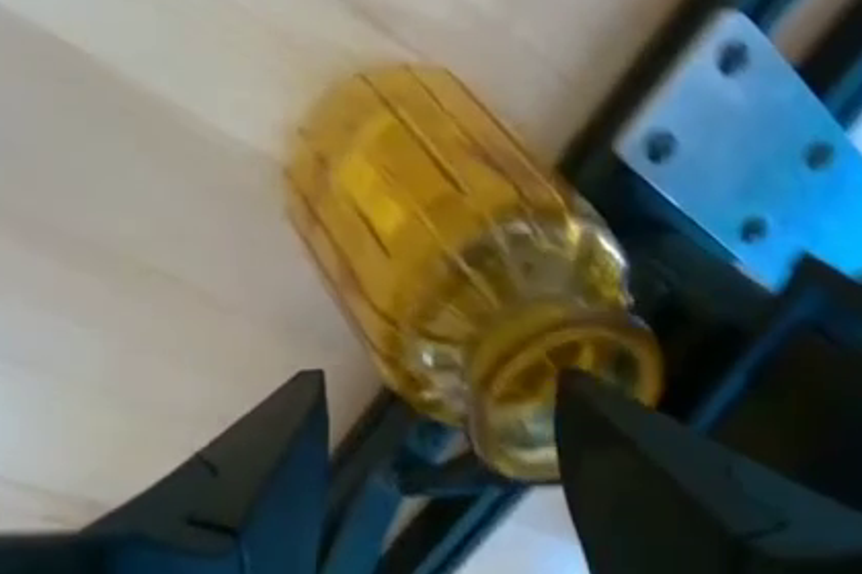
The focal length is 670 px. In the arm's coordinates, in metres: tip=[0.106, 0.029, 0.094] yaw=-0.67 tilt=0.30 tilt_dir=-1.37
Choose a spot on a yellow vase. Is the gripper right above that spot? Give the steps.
Yellow vase: at (471, 259)
Spot straight below the gripper: (419, 354)
Offset right in the image ≈ 0.011 m
Offset up in the image ≈ 0.015 m
Image right, in the arm's axes = (cos(yaw), sin(yaw)) = (cos(-0.67), sin(-0.67)) = (0.784, -0.621)
Image up, in the arm's axes = (-sin(yaw), cos(yaw)) = (0.621, 0.784)
Move = offset right × image right + offset up × image up = 0.011 × (0.784, -0.621) + 0.015 × (0.621, 0.784) = (0.018, 0.005) m
Goal = tip + move = (0.106, 0.029) + (0.018, 0.005) = (0.124, 0.034) m
Distance to move = √(0.018² + 0.005²) = 0.019 m
Lined up (within 0.02 m)? 0.019 < 0.02, so yes
